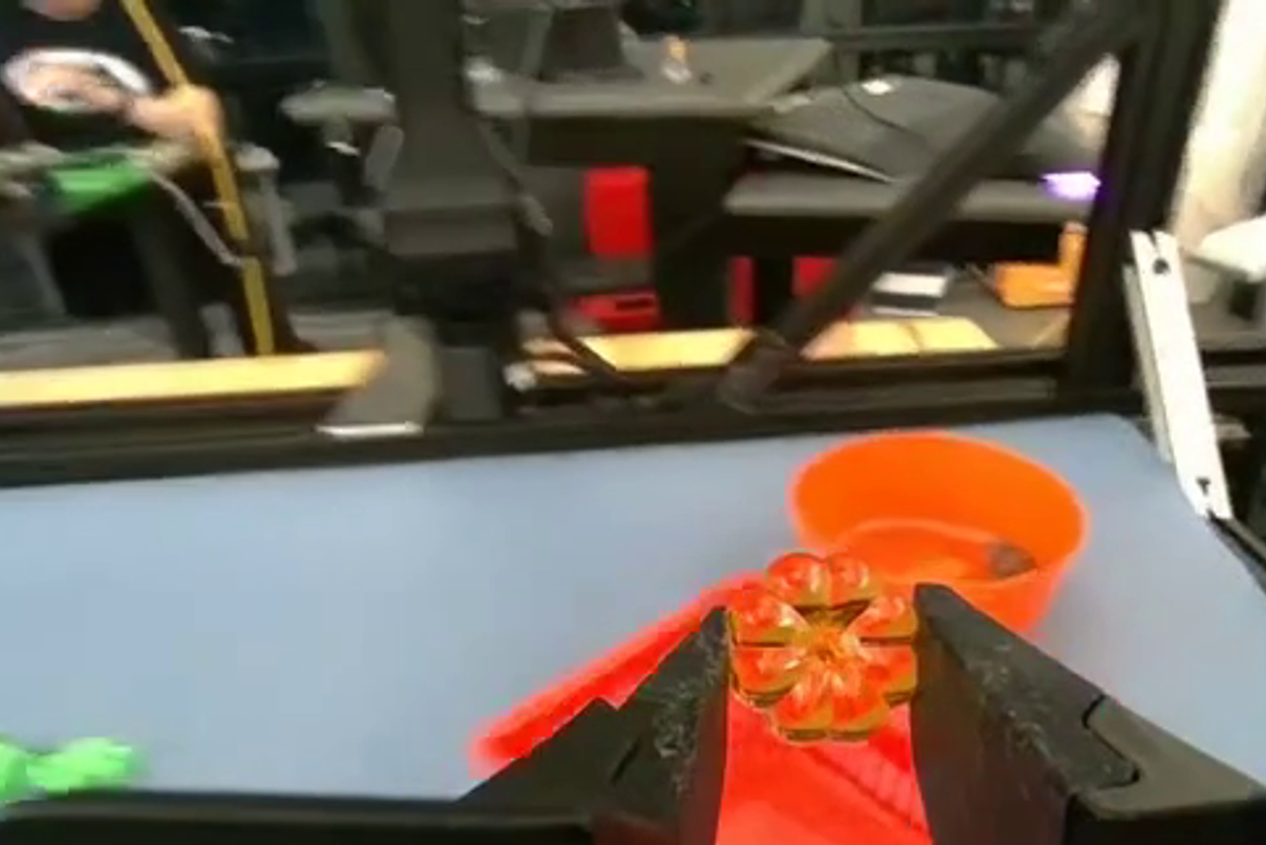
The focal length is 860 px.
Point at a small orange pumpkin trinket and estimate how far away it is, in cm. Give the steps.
Pixel: (819, 646)
Edge pixels: (822, 554), (822, 741)
Apparent size = 741 - 554 = 187 px
Real size: about 2.4 cm
Distance = focal length * real size / apparent size = 860 * 2.4 / 187 = 11.0 cm
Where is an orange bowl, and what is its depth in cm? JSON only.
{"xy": [938, 527], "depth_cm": 40.4}
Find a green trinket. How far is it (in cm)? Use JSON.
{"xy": [40, 772], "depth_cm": 28.8}
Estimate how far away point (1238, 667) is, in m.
0.326
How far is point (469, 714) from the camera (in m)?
0.315
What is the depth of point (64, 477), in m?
0.468
